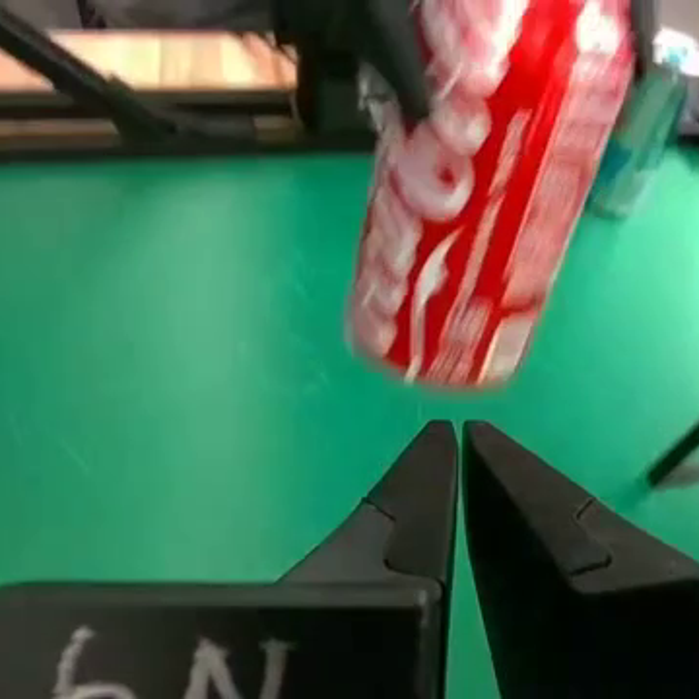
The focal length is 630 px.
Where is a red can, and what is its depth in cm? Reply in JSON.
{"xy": [484, 175], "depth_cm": 16.2}
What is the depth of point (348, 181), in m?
0.51
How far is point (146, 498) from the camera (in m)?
0.34
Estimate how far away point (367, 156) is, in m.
0.54
